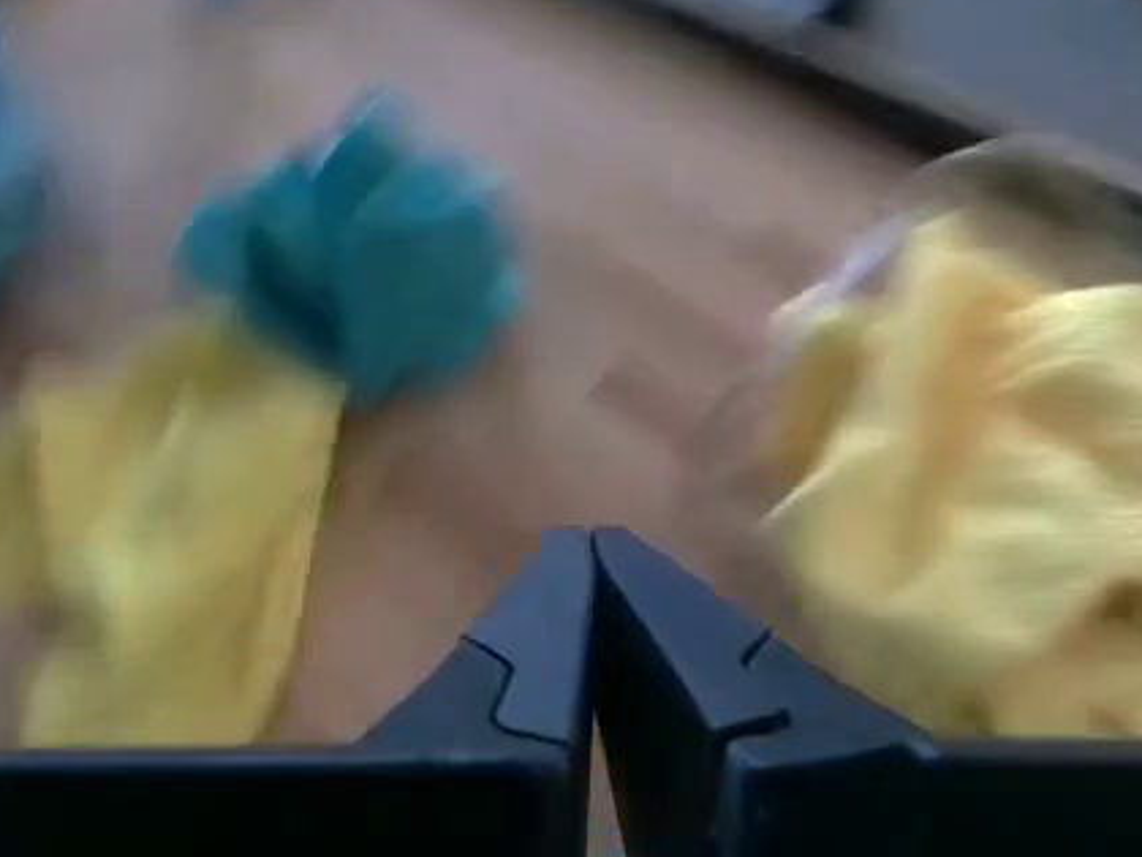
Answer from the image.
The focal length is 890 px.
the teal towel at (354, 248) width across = 11.7 cm
